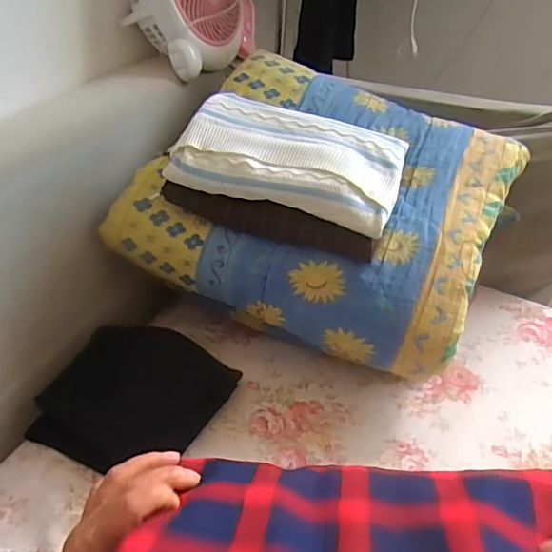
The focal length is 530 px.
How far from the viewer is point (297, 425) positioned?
0.72 metres

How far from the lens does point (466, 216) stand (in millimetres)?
730

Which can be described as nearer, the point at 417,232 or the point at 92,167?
the point at 417,232

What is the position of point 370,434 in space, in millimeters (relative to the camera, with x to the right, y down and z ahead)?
(125, 209, 700)

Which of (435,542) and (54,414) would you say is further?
(54,414)

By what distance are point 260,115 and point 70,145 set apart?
0.896 ft

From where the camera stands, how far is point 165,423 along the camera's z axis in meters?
0.80

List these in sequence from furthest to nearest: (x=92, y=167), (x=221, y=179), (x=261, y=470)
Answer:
(x=92, y=167), (x=221, y=179), (x=261, y=470)

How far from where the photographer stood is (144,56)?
3.350 ft

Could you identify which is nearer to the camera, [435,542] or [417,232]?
[435,542]

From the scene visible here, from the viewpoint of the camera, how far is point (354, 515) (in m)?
0.33

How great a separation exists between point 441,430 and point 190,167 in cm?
47.8

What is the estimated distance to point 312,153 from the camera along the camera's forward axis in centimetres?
69.6

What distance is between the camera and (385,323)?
67.6 centimetres

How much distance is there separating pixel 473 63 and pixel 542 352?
973mm

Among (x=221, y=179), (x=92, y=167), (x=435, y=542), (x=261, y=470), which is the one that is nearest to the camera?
(x=435, y=542)

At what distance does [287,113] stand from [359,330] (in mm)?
323

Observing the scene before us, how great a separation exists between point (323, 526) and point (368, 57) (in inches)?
62.38

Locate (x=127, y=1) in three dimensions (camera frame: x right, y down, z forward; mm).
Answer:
(-272, -501, 968)

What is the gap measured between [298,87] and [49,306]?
53.6 cm

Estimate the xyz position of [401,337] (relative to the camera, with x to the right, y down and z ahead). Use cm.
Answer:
(15.8, 7.8, 67.1)

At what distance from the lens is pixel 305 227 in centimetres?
68.7

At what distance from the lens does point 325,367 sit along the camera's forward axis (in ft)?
2.65
